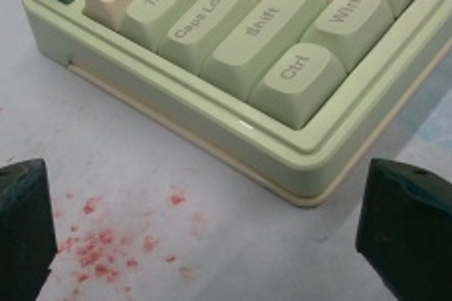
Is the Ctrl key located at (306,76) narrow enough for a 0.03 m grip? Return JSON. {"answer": true}
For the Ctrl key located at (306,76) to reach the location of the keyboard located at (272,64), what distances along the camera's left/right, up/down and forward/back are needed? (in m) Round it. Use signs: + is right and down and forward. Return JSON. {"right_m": -0.01, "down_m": -0.01, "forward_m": 0.01}
